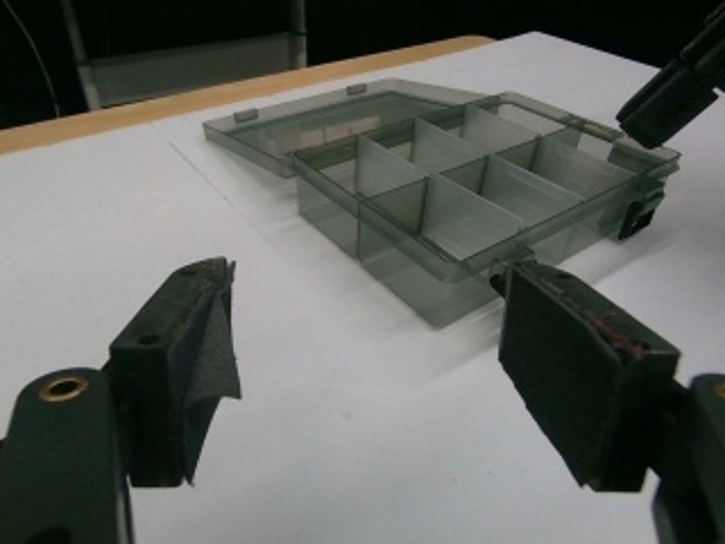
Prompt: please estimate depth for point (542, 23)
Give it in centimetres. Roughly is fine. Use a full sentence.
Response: From where the picture was taken, point (542, 23) is about 118 cm away.

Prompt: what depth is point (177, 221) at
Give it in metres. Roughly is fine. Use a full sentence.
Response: Point (177, 221) is at a depth of 0.30 m.

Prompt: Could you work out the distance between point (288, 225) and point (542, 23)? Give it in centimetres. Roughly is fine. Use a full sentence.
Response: The straight-line distance between point (288, 225) and point (542, 23) is 113 cm.

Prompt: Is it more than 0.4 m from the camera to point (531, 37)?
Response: Yes

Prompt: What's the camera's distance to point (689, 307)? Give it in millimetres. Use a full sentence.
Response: The camera sees point (689, 307) at a depth of 265 mm.

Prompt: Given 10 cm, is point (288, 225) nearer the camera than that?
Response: No

